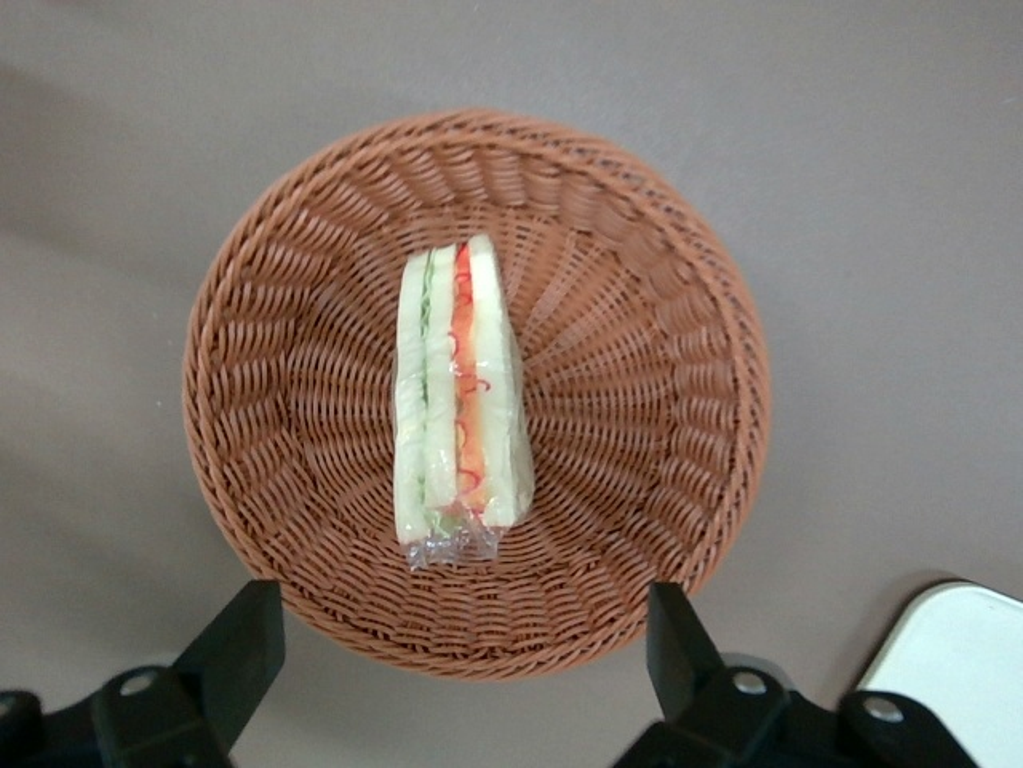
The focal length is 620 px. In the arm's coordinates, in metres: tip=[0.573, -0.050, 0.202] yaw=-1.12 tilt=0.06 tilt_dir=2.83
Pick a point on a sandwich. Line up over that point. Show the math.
Sandwich: at (461, 392)
Spot straight below the gripper: (491, 483)
Offset right in the image ≈ -0.014 m
Offset up in the image ≈ 0.030 m
Image right, in the arm's axes = (cos(yaw), sin(yaw)) = (cos(-1.12), sin(-1.12)) = (0.436, -0.900)
Image up, in the arm's axes = (-sin(yaw), cos(yaw)) = (0.900, 0.436)
Move = offset right · image right + offset up · image up = -0.014 · (0.436, -0.900) + 0.030 · (0.900, 0.436) = (0.021, 0.026) m
Goal = tip + move = (0.573, -0.050) + (0.021, 0.026) = (0.594, -0.024) m
Distance to move = √(0.021² + 0.026²) = 0.033 m
Lined up before moving (within 0.02 m)? 0.033 ≥ 0.02, so no
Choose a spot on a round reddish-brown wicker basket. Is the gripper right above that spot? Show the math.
Round reddish-brown wicker basket: at (640, 402)
Spot straight below the gripper: (491, 483)
Offset right in the image ≈ 0.075 m
Offset up in the image ≈ 0.007 m
Image right, in the arm's axes = (cos(yaw), sin(yaw)) = (cos(-1.12), sin(-1.12)) = (0.436, -0.900)
Image up, in the arm's axes = (-sin(yaw), cos(yaw)) = (0.900, 0.436)
Move = offset right · image right + offset up · image up = 0.075 · (0.436, -0.900) + 0.007 · (0.900, 0.436) = (0.039, -0.064) m
Goal = tip + move = (0.573, -0.050) + (0.039, -0.064) = (0.612, -0.114) m
Distance to move = √(0.039² + (-0.064)²) = 0.075 m
Lined up (within 0.02 m)? 0.075 ≥ 0.02, so no
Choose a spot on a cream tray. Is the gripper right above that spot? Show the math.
Cream tray: at (959, 656)
Spot straight below the gripper: (491, 483)
Offset right in the image ≈ 0.283 m
Offset up in the image ≈ -0.160 m
Image right, in the arm's axes = (cos(yaw), sin(yaw)) = (cos(-1.12), sin(-1.12)) = (0.436, -0.900)
Image up, in the arm's axes = (-sin(yaw), cos(yaw)) = (0.900, 0.436)
Move = offset right · image right + offset up · image up = 0.283 · (0.436, -0.900) + (-0.160) · (0.900, 0.436) = (-0.021, -0.324) m
Goal = tip + move = (0.573, -0.050) + (-0.021, -0.324) = (0.552, -0.374) m
Distance to move = √((-0.021)² + (-0.324)²) = 0.325 m
Lined up (within 0.02 m)? 0.325 ≥ 0.02, so no
